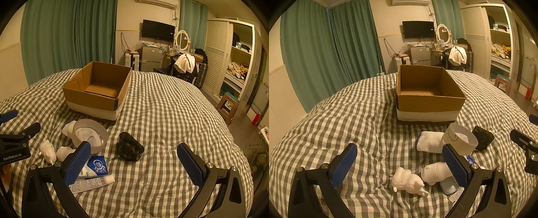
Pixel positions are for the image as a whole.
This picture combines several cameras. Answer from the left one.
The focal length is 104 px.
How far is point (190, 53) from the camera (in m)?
1.911
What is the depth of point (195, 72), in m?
1.231
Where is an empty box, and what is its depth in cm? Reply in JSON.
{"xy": [94, 99], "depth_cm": 25.7}
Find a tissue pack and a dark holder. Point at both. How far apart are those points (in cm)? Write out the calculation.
Tissue pack: at (98, 165), depth ≈ 20.4 cm
Dark holder: at (129, 149), depth ≈ 22.3 cm
Offset across the image ≈ 8.0 cm
Depth offset = 22.3 - 20.4 = 1.9 cm
Total distance = √(offset across the image² + depth offset²) = √(8.0² + 1.9²) = 8.2 cm
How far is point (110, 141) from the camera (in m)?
0.279
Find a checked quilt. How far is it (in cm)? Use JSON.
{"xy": [168, 107], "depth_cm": 40.1}
